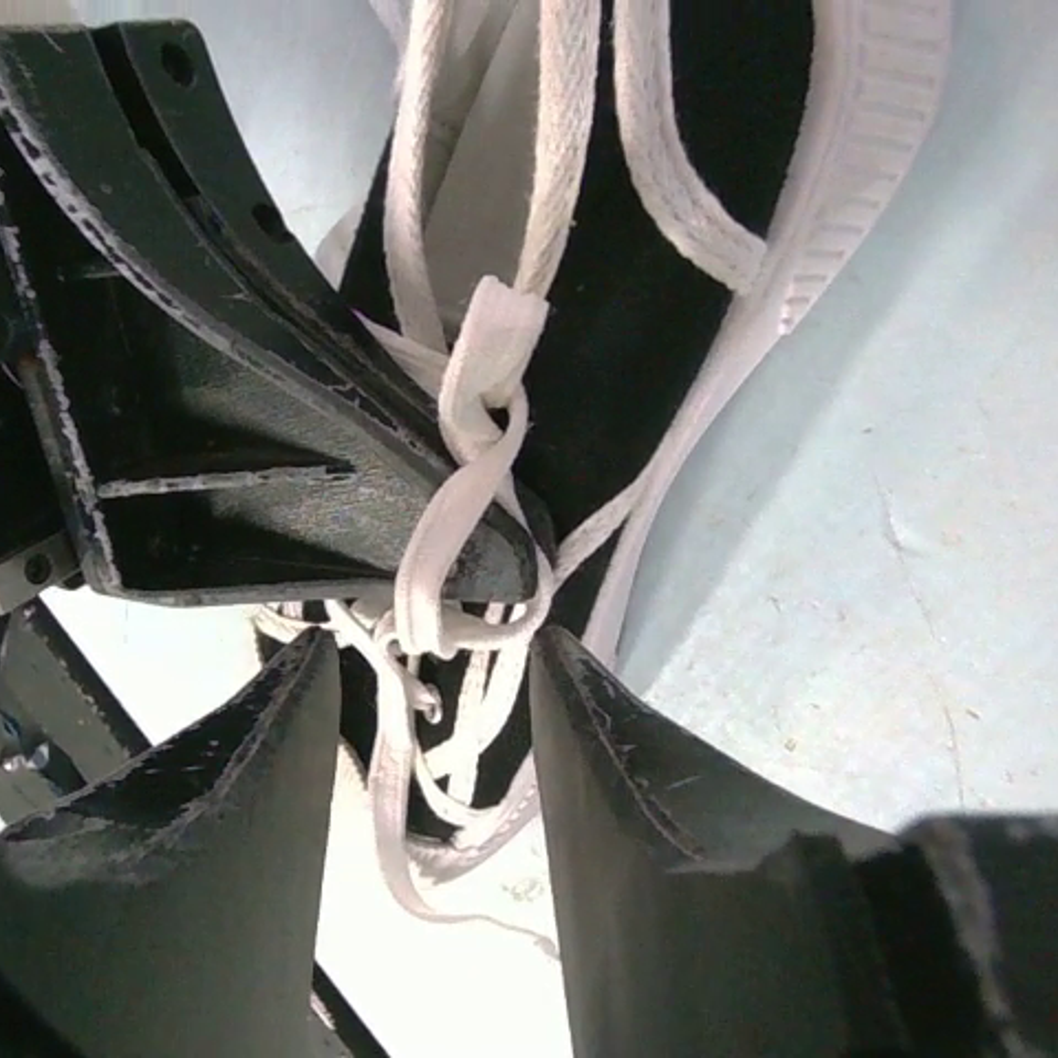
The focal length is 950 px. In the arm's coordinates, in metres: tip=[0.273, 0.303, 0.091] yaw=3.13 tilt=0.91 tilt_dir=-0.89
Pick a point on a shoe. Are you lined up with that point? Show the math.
Shoe: at (735, 111)
Where the gripper would land, going straight down: (630, 560)
Offset right in the image ~ 0.034 m
Offset up in the image ~ 0.077 m
Image right, in the arm's axes = (cos(yaw), sin(yaw)) = (cos(3.13), sin(3.13)) = (-1.000, 0.012)
Image up, in the arm's axes = (-sin(yaw), cos(yaw)) = (-0.012, -1.000)
Move = offset right * image right + offset up * image up = 0.034 * (-1.000, 0.012) + 0.077 * (-0.012, -1.000) = (-0.035, -0.077) m
Goal = tip + move = (0.273, 0.303) + (-0.035, -0.077) = (0.238, 0.226) m
Length of the move = sqrt((-0.035)**2 + (-0.077)**2) = 0.085 m
Lined up (within 0.02 m)? 0.085 >= 0.02, so no
